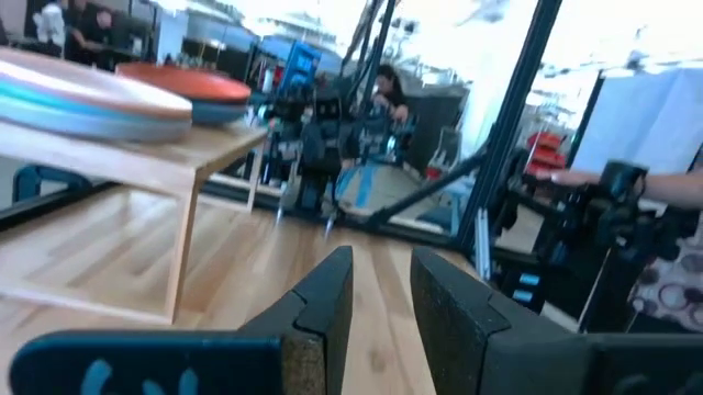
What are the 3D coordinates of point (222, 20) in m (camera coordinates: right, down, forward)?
(-1.656, -2.275, 4.444)

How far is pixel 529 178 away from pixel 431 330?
936 mm

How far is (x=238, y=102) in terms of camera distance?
21.98 inches

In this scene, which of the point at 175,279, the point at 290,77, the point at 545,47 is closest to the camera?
the point at 175,279

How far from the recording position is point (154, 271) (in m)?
0.445

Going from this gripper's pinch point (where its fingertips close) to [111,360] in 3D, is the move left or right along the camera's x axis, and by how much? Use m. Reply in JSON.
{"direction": "left", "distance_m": 0.035}

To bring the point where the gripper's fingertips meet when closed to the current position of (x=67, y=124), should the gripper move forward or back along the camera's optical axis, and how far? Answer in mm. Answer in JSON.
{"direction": "forward", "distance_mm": 192}

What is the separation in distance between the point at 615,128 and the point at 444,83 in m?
2.988

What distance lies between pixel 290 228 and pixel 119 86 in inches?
14.69

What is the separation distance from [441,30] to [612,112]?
10.082ft

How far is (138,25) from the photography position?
4277 mm

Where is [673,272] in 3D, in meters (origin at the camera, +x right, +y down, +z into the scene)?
(1.479, 0.333, 1.625)

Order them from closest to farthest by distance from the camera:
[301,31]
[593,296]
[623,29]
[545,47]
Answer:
[545,47]
[593,296]
[623,29]
[301,31]

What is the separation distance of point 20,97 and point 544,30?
0.798 metres

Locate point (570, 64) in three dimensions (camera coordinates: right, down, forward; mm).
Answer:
(2426, -1531, 3942)

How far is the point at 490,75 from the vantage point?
15.962ft

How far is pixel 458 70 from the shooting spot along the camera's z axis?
484.5 cm

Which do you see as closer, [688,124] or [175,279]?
[175,279]

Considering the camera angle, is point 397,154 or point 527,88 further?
point 397,154

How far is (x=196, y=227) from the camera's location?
594mm

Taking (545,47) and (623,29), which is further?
(623,29)

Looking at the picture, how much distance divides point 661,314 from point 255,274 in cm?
203.7

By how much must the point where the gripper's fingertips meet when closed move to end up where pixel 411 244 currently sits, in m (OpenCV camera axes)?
(0.118, 0.078, 0.686)

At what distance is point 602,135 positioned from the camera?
2251mm

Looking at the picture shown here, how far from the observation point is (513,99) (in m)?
0.722

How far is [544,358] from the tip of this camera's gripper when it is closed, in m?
0.065

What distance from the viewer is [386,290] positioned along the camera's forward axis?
55.5 cm
